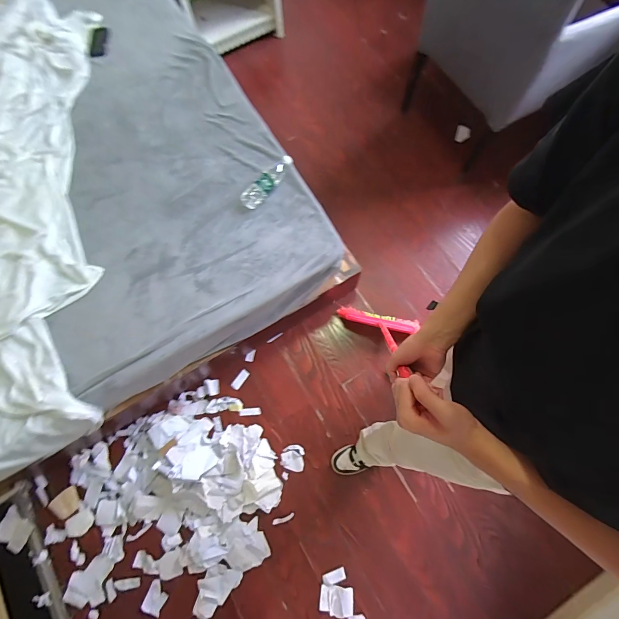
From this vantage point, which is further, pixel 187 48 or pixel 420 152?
pixel 420 152

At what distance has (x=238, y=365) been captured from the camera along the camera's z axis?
4.634 ft

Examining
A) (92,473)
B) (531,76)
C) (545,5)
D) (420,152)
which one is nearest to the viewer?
(545,5)

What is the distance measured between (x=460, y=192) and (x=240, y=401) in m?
1.416

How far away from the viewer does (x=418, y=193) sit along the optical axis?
1.605 m

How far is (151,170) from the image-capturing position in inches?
48.11

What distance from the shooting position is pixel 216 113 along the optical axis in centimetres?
129.1

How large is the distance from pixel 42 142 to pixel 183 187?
606mm

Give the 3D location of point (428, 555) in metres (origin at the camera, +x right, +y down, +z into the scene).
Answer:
(0.438, 0.902, 1.212)

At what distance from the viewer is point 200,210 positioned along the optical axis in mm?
1171

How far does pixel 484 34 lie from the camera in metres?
1.068

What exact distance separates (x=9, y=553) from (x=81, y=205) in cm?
134.1

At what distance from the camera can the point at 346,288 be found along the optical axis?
4.811 feet

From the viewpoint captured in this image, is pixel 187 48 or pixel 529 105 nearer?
pixel 529 105

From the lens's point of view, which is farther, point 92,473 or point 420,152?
point 420,152

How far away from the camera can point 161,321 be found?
105.3cm

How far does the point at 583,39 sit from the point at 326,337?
4.396ft

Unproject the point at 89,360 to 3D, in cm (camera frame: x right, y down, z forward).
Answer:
(-67.7, 15.6, 101.6)

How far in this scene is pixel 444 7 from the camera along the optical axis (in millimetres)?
1045

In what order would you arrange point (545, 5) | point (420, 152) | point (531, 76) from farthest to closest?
point (420, 152)
point (531, 76)
point (545, 5)

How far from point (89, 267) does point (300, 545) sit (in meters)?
1.237

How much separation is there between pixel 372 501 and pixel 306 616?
0.444 metres

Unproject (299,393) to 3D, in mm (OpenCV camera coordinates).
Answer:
(-41, 350, 1381)
